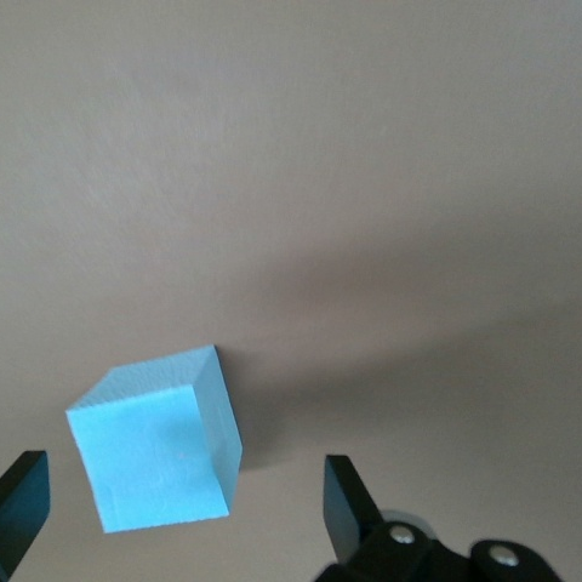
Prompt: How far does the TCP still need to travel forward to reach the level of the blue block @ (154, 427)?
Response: about 0.029 m

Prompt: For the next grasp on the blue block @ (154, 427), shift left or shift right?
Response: left

